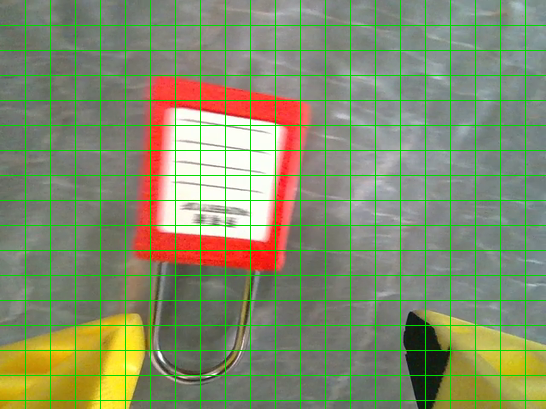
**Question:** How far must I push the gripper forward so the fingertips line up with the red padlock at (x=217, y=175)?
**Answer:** Estimated 0.3 inches.

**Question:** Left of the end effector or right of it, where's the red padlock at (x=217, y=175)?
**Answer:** I'm going with left.

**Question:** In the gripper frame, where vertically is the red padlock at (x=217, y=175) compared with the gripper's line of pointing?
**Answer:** Around 1.7 inches up, I think.

